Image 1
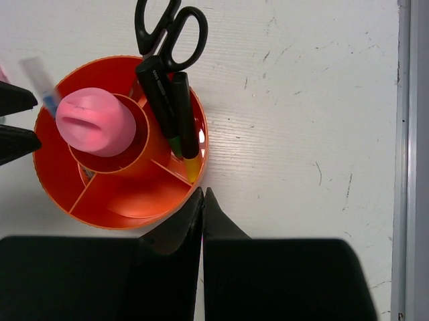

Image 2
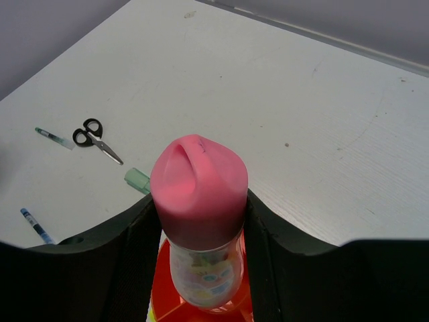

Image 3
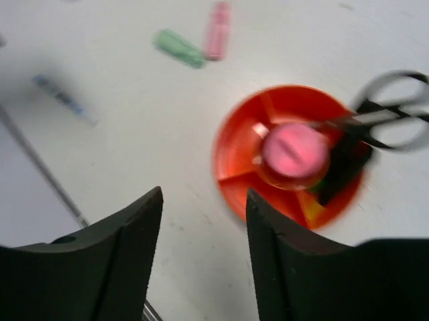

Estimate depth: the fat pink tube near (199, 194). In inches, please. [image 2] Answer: 4 in
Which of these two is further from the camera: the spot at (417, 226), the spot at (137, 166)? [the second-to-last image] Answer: The spot at (137, 166)
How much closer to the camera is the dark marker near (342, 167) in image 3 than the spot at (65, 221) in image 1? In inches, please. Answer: 2 in
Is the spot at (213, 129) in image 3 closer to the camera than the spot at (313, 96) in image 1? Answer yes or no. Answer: No
